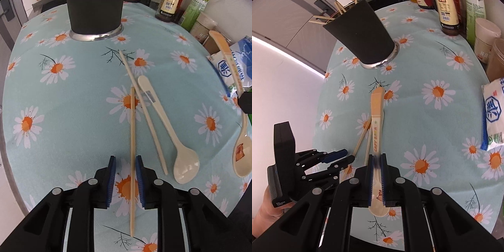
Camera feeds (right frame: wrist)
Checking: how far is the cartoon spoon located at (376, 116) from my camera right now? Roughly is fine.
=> approx. 12 centimetres
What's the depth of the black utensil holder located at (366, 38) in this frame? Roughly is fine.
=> approx. 20 centimetres
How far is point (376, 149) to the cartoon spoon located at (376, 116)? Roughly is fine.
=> approx. 3 centimetres
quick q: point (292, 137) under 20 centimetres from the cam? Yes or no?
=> yes
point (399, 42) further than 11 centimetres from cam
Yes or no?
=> yes
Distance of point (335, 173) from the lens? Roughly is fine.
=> approx. 18 centimetres
